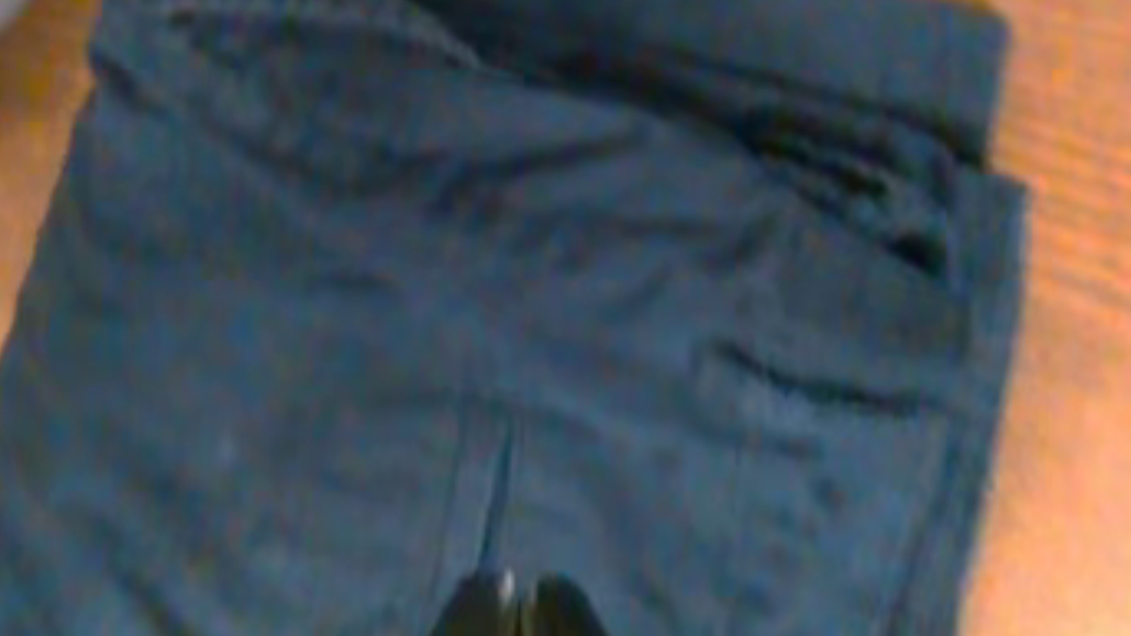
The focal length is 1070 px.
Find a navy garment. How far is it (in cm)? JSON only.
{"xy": [519, 291], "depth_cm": 26.2}
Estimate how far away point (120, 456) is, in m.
0.283
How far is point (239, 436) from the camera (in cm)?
27.6
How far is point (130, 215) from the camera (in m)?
0.286
